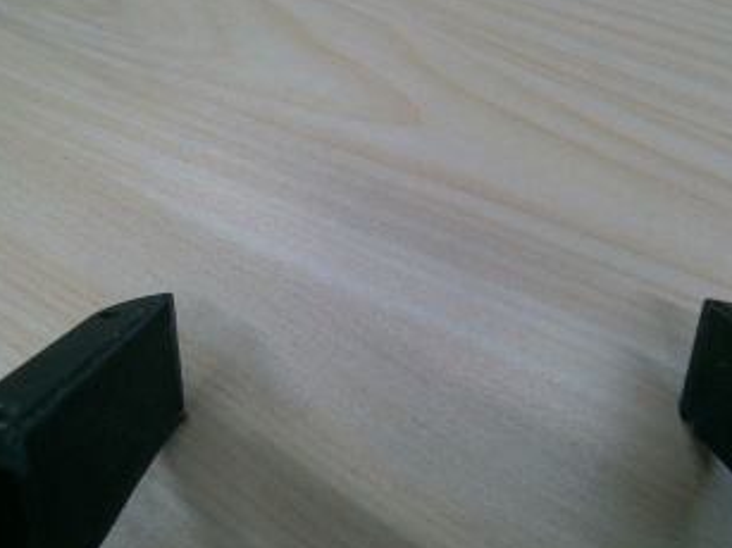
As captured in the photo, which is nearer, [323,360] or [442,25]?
[323,360]

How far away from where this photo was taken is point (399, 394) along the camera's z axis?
0.322 ft

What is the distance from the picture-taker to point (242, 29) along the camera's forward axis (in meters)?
0.145

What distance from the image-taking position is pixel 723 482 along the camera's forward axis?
0.290 ft

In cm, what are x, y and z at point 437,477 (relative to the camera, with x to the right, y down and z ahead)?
(1.3, 3.6, 9.1)

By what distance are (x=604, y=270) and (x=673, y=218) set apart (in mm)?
22

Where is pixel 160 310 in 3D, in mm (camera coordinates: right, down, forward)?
(-30, 5, 76)

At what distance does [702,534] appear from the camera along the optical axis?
0.085m

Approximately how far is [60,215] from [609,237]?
123 millimetres

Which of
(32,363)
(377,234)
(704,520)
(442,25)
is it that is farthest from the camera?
(442,25)

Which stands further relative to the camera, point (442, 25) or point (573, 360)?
point (442, 25)

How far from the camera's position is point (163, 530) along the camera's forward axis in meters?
0.089

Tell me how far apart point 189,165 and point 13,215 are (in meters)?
0.041

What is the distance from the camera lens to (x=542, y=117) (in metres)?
0.127

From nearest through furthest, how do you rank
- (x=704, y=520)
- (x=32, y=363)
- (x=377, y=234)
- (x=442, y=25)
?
(x=32, y=363)
(x=704, y=520)
(x=377, y=234)
(x=442, y=25)

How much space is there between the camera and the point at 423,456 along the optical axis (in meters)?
0.093

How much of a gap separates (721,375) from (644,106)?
0.081 metres

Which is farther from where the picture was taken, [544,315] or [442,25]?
[442,25]

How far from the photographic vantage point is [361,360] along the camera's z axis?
0.332 ft

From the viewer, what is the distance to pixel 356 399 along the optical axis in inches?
3.86

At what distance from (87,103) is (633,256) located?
0.137 metres

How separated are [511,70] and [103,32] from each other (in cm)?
11.3

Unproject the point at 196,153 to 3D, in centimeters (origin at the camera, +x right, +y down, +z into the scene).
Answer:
(-4.1, -2.9, 12.5)
